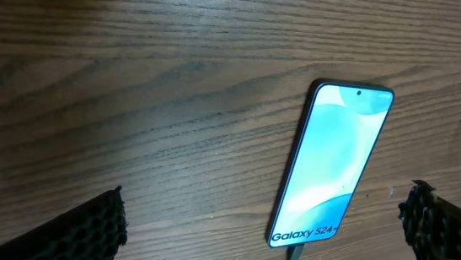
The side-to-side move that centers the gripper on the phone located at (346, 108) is 7cm right.
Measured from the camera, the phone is 20cm away.
